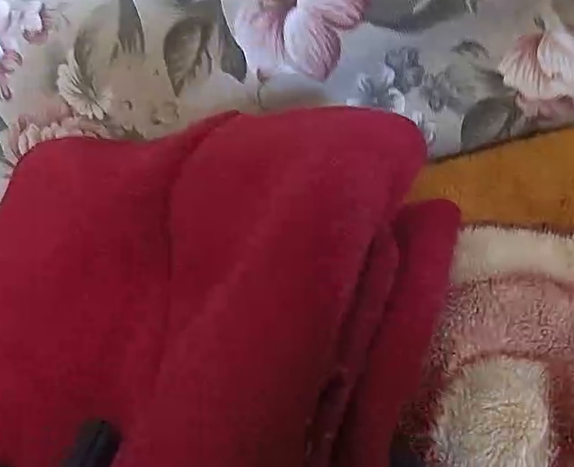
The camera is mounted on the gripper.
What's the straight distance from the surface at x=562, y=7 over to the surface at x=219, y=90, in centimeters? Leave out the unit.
14.3

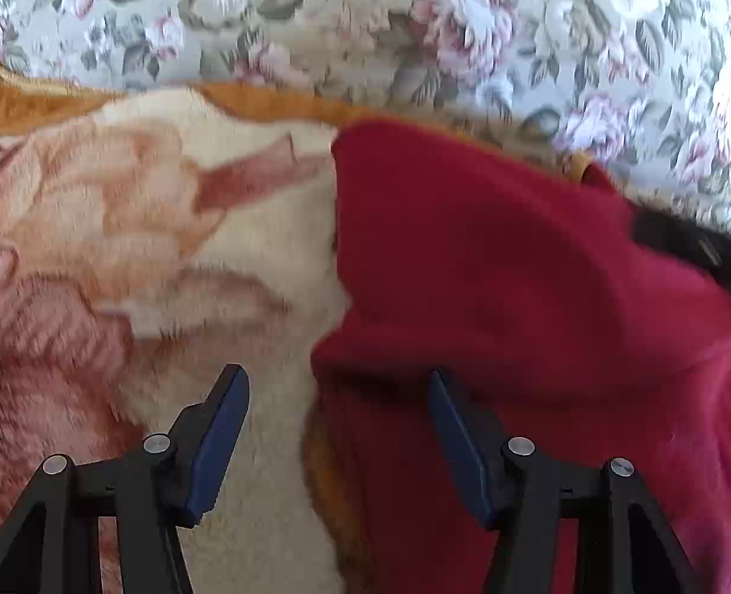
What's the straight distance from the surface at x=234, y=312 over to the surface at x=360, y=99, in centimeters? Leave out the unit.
19.6

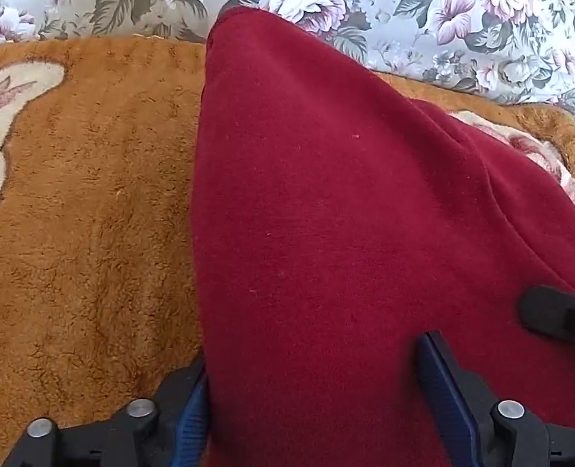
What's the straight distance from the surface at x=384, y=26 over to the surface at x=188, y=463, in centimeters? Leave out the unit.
36.8

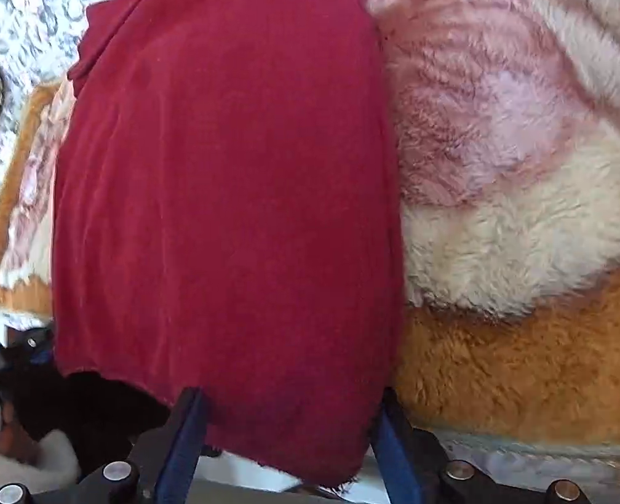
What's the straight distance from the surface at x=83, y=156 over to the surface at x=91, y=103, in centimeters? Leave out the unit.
5.6

